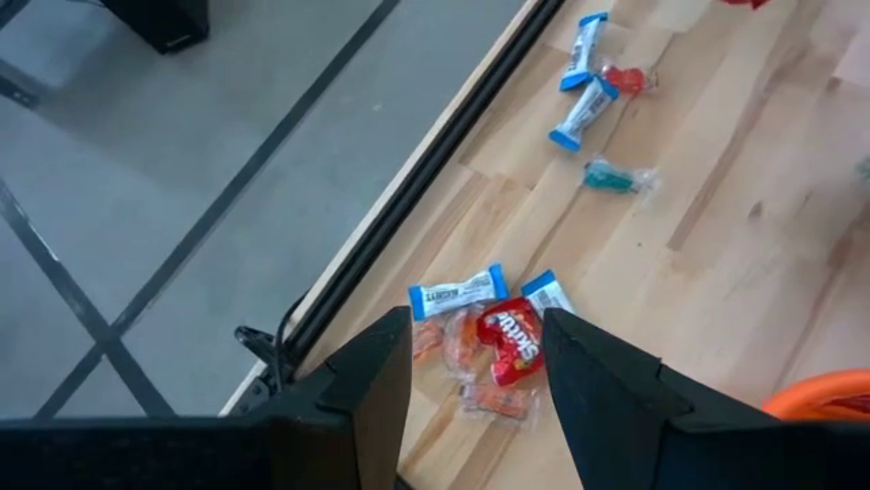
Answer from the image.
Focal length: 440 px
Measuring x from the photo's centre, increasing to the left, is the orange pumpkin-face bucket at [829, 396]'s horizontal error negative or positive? negative
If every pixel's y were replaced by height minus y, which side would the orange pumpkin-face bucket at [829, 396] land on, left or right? right
